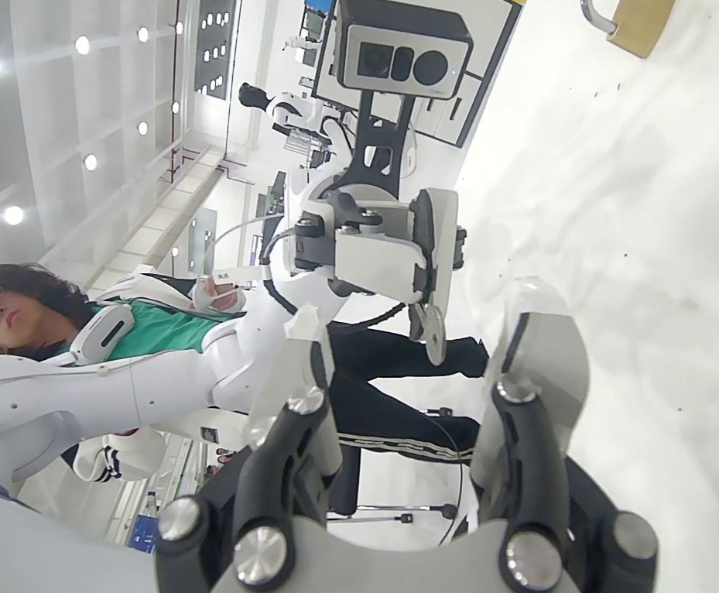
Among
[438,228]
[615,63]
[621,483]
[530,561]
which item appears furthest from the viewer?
[615,63]

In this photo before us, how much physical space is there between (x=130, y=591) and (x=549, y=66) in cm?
61.4

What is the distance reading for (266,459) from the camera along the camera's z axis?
7.4 centimetres

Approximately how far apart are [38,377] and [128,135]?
5.624m

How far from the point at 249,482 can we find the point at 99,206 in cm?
588.7

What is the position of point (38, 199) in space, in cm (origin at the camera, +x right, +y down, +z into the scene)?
(-339.5, -103.3, 394.9)

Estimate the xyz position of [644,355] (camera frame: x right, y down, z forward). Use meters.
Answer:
(0.169, 0.035, 0.203)

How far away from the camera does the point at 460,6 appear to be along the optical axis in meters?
1.581

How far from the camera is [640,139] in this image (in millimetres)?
229

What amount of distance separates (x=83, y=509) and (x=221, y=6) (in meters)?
6.345

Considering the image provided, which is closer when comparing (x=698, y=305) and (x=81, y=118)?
(x=698, y=305)

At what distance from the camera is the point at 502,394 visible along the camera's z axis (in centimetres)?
8.6

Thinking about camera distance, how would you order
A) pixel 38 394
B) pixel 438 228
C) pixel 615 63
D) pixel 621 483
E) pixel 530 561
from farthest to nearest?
pixel 38 394 → pixel 615 63 → pixel 621 483 → pixel 438 228 → pixel 530 561

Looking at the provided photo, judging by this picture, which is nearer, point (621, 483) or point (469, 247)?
point (621, 483)

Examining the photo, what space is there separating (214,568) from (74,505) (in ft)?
17.593

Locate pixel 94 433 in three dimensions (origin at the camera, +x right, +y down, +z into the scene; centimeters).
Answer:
(-33.7, 17.4, 47.3)

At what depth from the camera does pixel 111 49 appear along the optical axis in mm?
4221

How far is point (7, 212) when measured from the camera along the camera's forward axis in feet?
11.978

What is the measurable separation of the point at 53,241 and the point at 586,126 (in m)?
5.463

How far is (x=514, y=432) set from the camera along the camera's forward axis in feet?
0.248

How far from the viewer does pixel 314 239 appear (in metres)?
0.174

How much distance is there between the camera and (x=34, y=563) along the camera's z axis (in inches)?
11.15

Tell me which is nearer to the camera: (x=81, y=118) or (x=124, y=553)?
(x=124, y=553)
